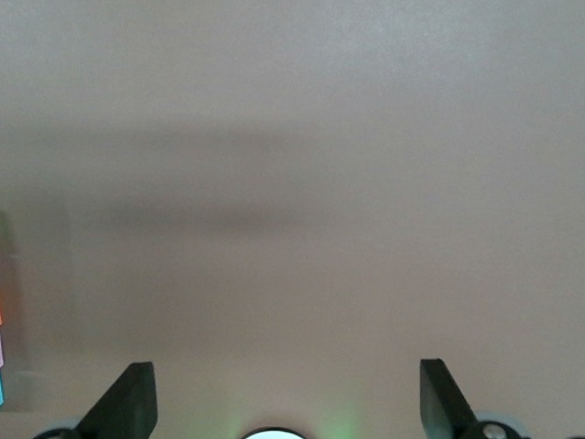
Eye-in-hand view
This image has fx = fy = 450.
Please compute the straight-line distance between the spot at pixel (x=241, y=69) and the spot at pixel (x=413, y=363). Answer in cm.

approximately 48.3 centimeters

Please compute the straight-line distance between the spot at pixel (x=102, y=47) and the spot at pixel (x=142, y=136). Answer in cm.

approximately 11.5 centimeters

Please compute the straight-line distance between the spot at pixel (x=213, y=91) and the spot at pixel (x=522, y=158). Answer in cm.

approximately 40.2 centimeters

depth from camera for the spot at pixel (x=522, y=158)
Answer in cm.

approximately 55.8 centimeters

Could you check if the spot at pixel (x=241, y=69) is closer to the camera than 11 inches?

no

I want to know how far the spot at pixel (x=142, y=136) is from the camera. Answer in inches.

approximately 22.9 inches

